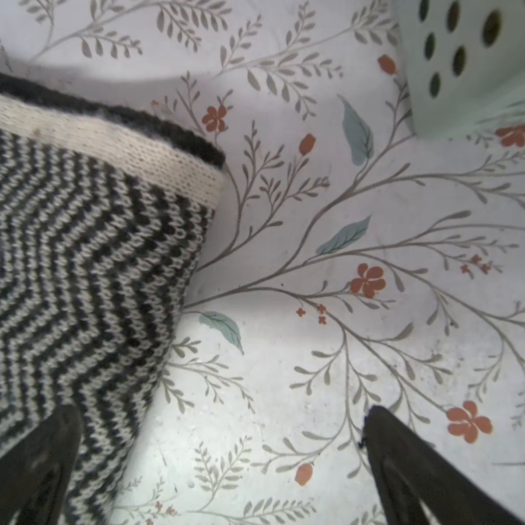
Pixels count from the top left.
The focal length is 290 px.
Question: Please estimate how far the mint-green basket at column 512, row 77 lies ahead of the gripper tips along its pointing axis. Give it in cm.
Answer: Around 3.3 cm

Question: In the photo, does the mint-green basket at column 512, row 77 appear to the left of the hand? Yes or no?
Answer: No

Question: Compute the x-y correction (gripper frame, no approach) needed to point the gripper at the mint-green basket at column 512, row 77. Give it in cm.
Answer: 8.1 cm right and 9.3 cm up

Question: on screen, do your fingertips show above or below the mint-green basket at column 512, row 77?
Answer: Below

